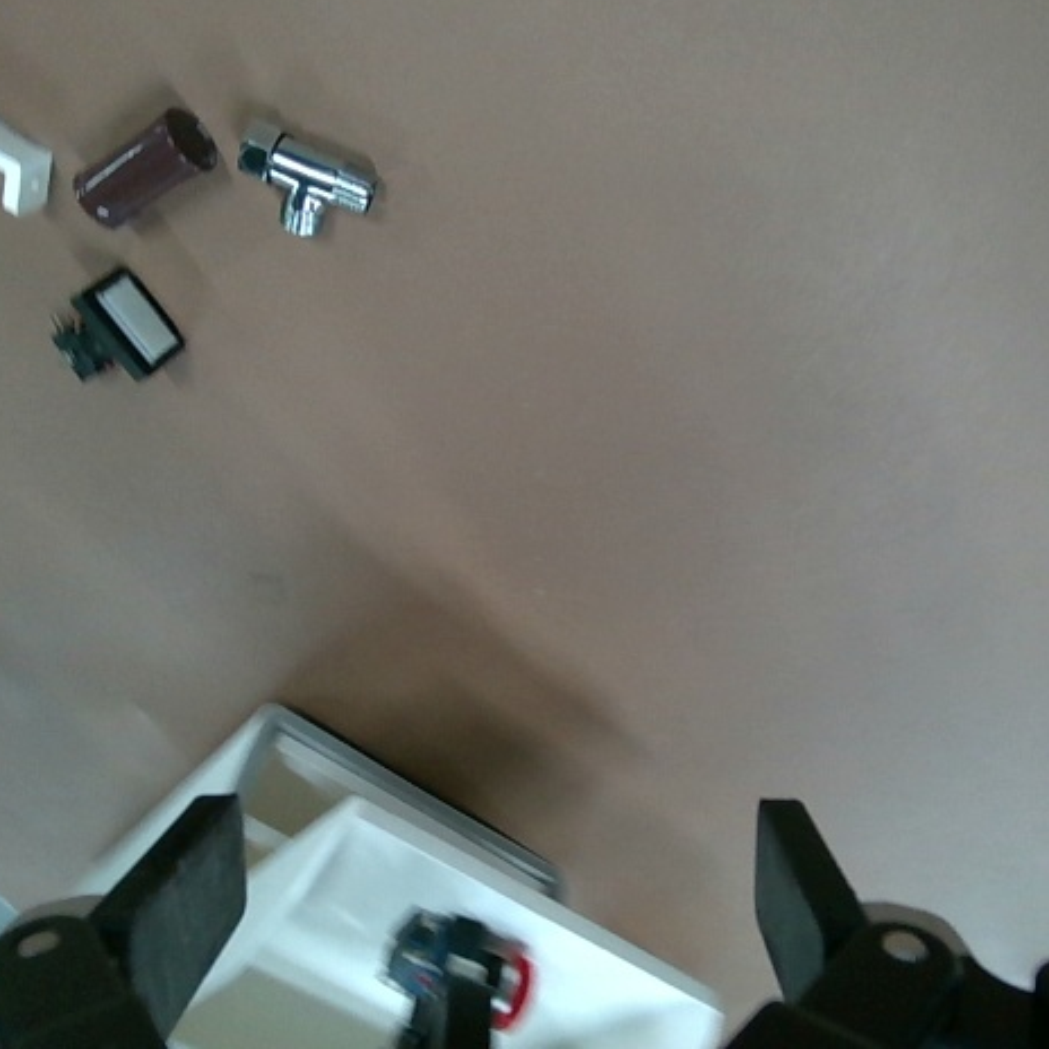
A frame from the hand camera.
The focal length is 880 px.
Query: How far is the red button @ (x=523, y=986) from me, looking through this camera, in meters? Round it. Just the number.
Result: 0.47
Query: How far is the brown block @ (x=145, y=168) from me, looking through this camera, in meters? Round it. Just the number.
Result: 0.38
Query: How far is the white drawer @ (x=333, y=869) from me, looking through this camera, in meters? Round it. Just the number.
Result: 0.45
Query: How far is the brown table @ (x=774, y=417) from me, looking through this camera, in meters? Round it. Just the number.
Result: 0.44
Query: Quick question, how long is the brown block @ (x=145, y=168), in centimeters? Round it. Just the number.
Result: 7
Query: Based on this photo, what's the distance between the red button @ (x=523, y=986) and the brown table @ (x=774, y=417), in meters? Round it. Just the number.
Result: 0.33
